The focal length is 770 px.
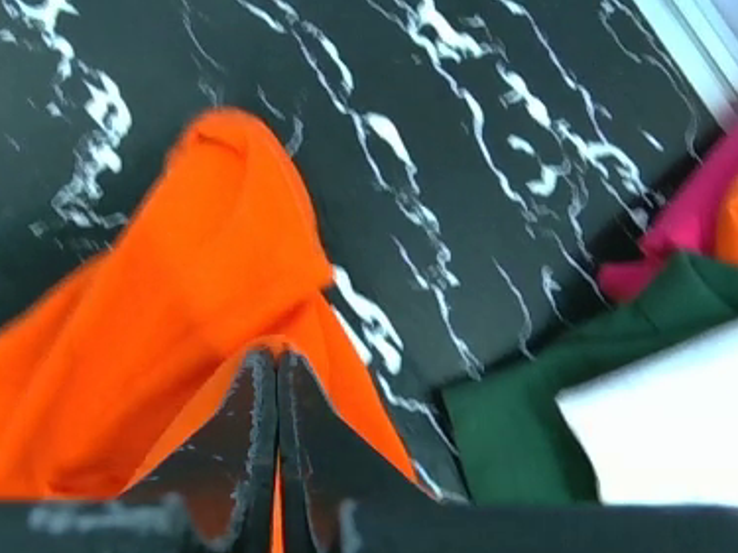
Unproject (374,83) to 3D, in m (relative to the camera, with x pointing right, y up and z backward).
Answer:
(0.002, 0.089, -0.357)

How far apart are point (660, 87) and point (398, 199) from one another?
14.9 cm

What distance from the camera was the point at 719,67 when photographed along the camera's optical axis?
0.413m

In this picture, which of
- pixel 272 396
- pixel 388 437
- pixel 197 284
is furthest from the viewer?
pixel 388 437

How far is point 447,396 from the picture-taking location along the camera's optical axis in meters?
0.335

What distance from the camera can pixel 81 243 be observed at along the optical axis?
0.313m

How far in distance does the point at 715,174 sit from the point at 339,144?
167mm

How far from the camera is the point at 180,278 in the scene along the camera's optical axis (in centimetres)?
29.2

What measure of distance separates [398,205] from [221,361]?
10.9cm

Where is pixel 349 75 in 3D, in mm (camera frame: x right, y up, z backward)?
(-10, 92, -354)

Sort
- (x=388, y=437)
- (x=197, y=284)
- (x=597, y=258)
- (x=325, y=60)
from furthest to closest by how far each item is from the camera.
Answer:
(x=597, y=258), (x=325, y=60), (x=388, y=437), (x=197, y=284)

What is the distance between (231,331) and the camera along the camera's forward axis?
11.86 inches

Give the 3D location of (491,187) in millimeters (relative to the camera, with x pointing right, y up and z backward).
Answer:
(56, 41, -365)

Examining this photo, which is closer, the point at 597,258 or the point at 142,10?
the point at 142,10

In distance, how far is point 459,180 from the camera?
362 mm

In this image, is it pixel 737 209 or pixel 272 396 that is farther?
pixel 737 209

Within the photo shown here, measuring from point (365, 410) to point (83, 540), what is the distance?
0.296 metres

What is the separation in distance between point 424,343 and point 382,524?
31.5cm

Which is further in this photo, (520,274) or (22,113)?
(520,274)

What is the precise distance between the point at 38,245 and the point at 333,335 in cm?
12.9

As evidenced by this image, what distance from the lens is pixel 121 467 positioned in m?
0.296

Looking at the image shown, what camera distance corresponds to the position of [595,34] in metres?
0.390

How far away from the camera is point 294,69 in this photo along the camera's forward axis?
347mm
